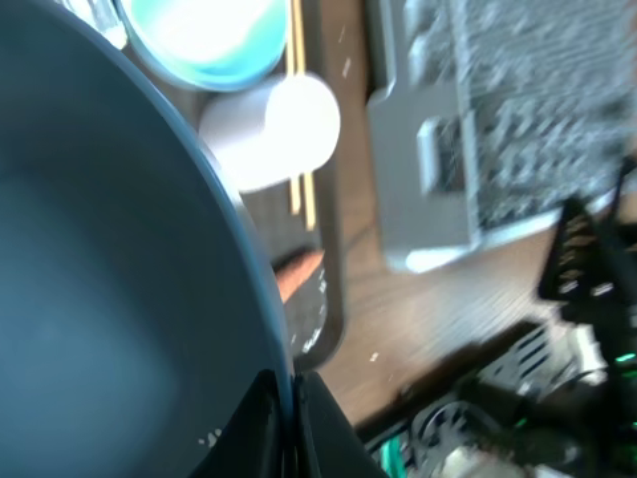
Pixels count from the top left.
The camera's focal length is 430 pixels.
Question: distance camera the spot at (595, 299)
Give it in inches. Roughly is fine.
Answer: 12 inches or so.

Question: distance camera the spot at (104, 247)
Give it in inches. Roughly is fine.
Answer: 5 inches or so.

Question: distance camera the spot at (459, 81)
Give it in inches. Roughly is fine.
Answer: 14 inches or so.

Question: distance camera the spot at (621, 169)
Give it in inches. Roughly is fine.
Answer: 14 inches or so.

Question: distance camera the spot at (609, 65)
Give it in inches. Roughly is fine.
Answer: 27 inches or so.

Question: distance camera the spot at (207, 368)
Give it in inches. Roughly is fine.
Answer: 5 inches or so.

